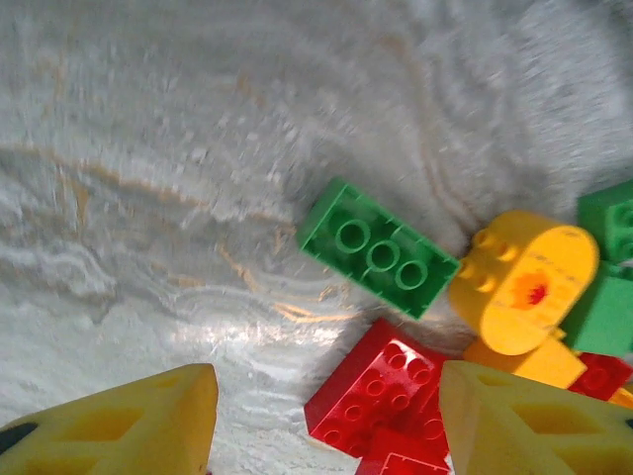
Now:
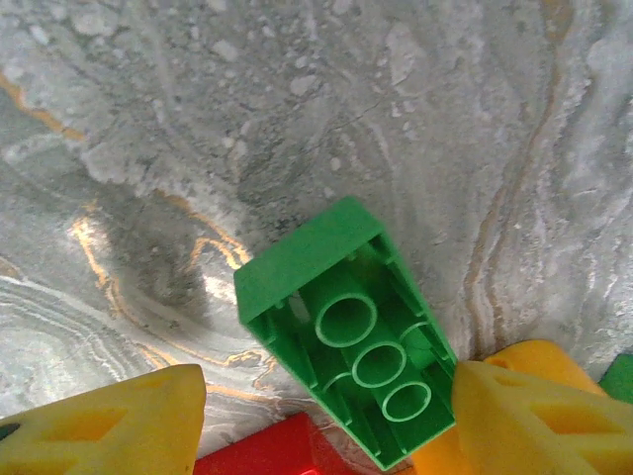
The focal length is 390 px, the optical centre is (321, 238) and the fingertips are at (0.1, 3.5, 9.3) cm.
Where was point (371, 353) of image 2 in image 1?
[376, 250]
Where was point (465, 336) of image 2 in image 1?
[455, 228]
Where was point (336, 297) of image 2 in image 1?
[341, 226]
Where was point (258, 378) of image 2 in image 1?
[342, 302]
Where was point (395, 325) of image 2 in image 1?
[383, 232]
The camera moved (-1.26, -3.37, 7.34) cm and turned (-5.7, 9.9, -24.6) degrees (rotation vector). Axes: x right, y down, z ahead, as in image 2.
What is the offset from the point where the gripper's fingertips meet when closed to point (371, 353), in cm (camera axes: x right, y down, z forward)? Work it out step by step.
Match in image 1: (376, 250)
Lens distortion: small
With the camera's turn undone = (376, 250) rotated by (5.7, -9.9, 24.6) degrees = (309, 220)
Parallax in y = 220 - 353 = -133 px
Pixels from centre = 220 - 238 = -18 px
Depth = (focal length * move down - pixels from centre * move ahead) / parallax = (390 * (-3.37) - (-18) * 7.34) / (-133) = (-1314.3 - (-132.12)) / (-133) = -1182.18 / (-133) = 8.9 cm
Right of the camera = (x - centre x) * depth / focal length = (371 - 321) * 8.9 / 390 = 1.1 cm
Down from the camera = (y - centre y) * depth / focal length = (353 - 238) * 8.9 / 390 = 2.6 cm
From the fingertips = (right, down, depth) - fingertips = (1.1, 2.6, 8.9) - (0.1, 3.5, 9.3) = (1.0, -0.9, -0.4) cm
Between the fingers? yes
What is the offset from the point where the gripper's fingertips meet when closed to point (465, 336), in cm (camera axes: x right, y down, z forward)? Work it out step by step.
Match in image 1: (455, 228)
Lens distortion: small
With the camera's turn undone = (455, 228) rotated by (5.7, -9.9, 24.6) degrees = (386, 232)
Parallax in y = 232 - 336 = -104 px
Pixels from centre = 232 - 238 = -6 px
Depth = (focal length * move down - pixels from centre * move ahead) / parallax = (390 * (-3.37) - (-6) * 7.34) / (-104) = (-1314.3 - (-44.04)) / (-104) = -1270.26 / (-104) = 12.2 cm
Right of the camera = (x - centre x) * depth / focal length = (465 - 321) * 12.2 / 390 = 4.5 cm
Down from the camera = (y - centre y) * depth / focal length = (336 - 238) * 12.2 / 390 = 3.1 cm
From the fingertips = (right, down, depth) - fingertips = (4.5, 3.1, 12.2) - (0.1, 3.5, 9.3) = (4.4, -0.4, 2.9) cm
Between the fingers? no
